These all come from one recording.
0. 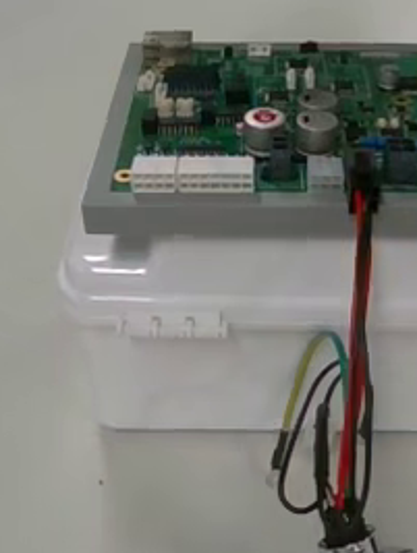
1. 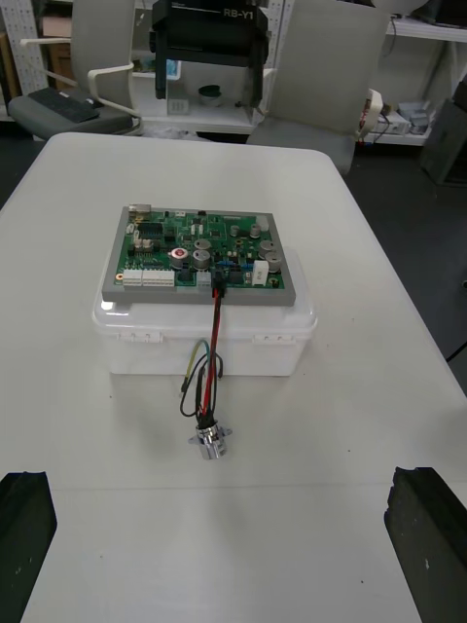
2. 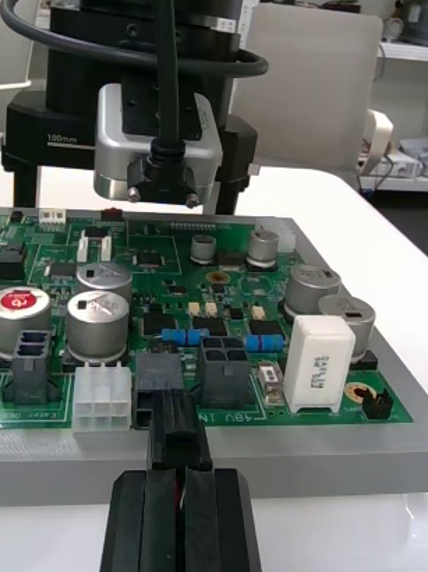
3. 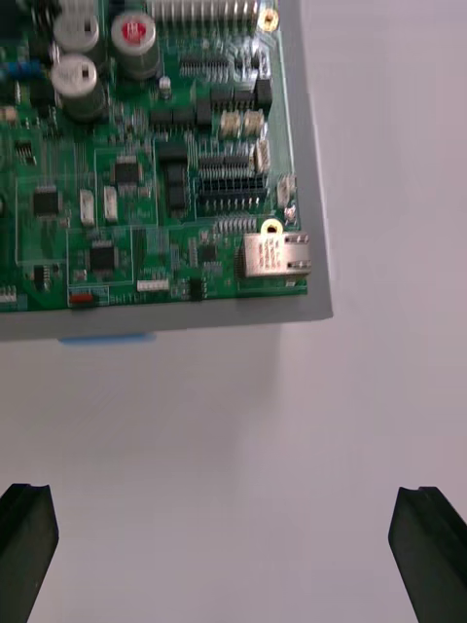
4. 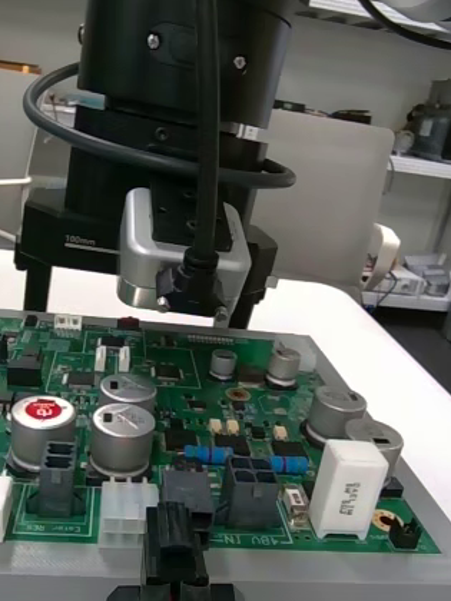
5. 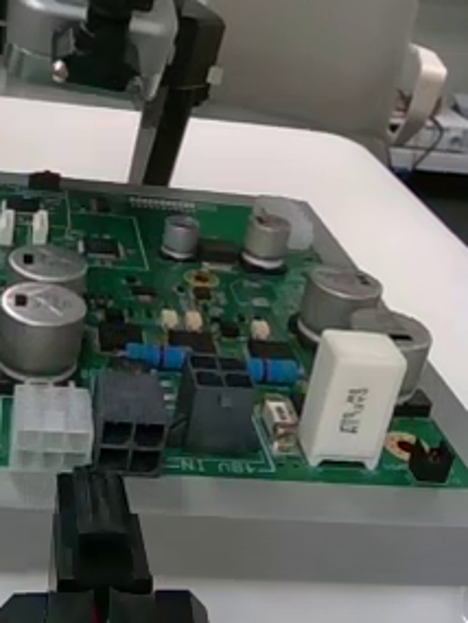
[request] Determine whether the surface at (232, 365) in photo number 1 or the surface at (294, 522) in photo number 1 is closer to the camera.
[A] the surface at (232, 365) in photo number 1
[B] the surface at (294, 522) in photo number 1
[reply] [B]
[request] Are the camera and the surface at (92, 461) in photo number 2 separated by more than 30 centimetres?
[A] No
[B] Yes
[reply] [A]
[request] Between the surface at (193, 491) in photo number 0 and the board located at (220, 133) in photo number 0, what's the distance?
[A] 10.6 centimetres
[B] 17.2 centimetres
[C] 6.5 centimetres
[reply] [B]
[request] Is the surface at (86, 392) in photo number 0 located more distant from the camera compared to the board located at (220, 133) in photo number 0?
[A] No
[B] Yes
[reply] [B]
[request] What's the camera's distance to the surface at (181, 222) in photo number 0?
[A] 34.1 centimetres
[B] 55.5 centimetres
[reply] [A]
